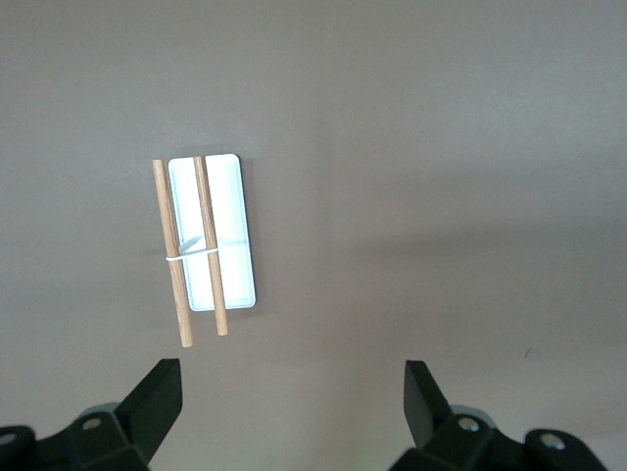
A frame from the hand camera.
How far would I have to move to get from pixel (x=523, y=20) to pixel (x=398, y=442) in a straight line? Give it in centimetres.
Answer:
70.0 centimeters
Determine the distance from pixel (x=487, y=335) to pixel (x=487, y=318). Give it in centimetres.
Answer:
3.0 centimeters
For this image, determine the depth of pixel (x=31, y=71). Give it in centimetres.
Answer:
54.8 centimeters
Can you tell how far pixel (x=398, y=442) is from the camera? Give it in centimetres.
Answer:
66.5 centimeters
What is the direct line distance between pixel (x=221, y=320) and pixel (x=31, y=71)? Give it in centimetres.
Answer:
45.6 centimeters
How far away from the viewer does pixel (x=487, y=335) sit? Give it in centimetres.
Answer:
62.9 centimeters
